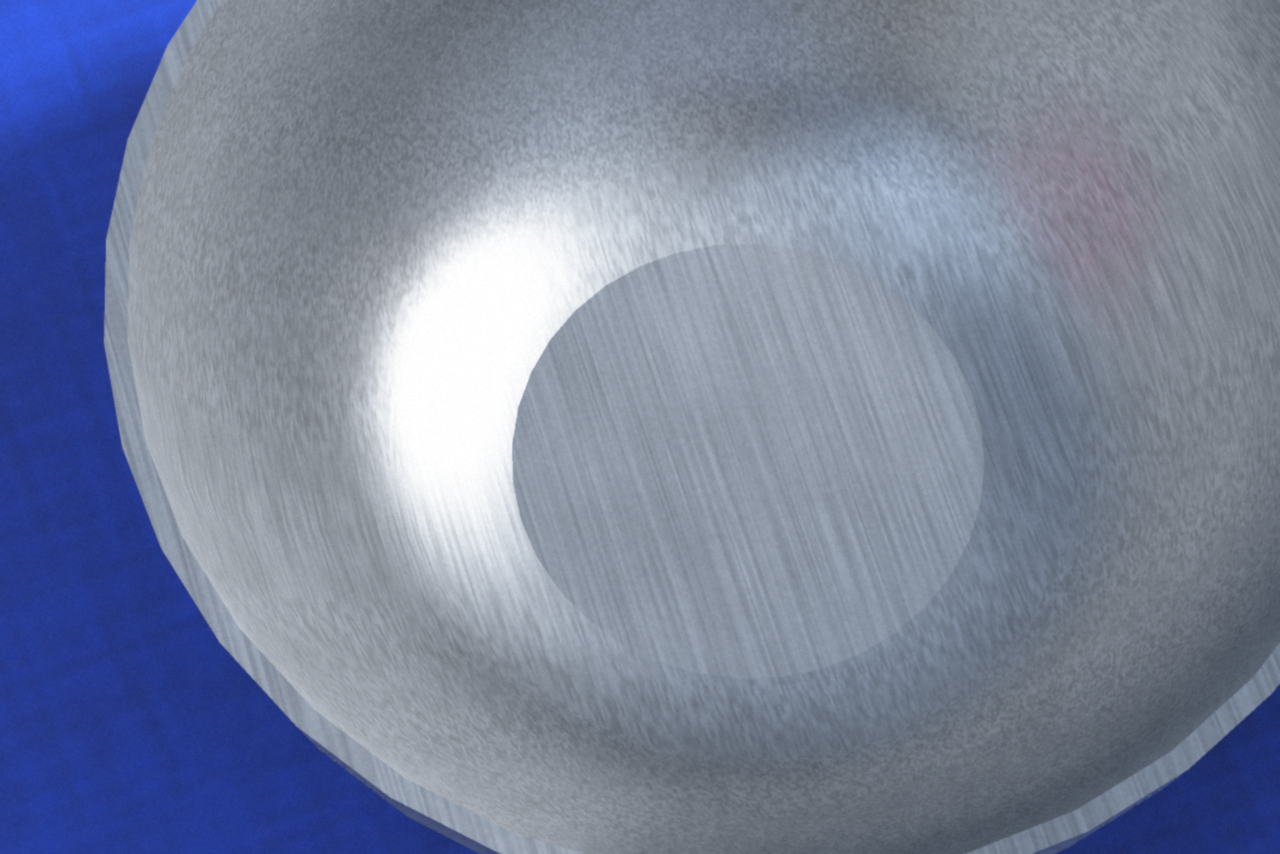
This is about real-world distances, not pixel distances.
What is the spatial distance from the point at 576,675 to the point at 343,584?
3.6 centimetres

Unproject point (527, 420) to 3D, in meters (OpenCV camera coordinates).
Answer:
(-0.016, -0.001, 0.551)

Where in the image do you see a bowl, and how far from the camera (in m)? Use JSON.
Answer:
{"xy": [719, 404], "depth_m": 0.552}

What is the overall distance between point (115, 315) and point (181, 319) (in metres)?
0.023

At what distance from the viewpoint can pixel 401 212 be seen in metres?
0.549

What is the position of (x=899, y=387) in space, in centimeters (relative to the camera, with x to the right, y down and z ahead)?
(3.8, -0.6, 55.3)

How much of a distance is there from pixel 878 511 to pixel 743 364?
3.0 centimetres

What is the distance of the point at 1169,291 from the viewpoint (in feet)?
1.775

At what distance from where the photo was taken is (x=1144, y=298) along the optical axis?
1.785 feet

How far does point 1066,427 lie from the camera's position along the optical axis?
1.797 ft

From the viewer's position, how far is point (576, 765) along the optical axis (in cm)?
51.9

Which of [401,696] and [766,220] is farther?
[766,220]

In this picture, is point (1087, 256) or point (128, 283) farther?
point (1087, 256)

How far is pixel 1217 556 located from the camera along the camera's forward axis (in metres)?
0.518

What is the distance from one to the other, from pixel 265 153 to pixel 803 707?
107mm

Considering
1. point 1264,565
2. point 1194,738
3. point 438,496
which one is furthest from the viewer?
point 438,496

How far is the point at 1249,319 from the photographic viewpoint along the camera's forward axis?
0.529 meters

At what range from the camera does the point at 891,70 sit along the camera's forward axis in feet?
1.832
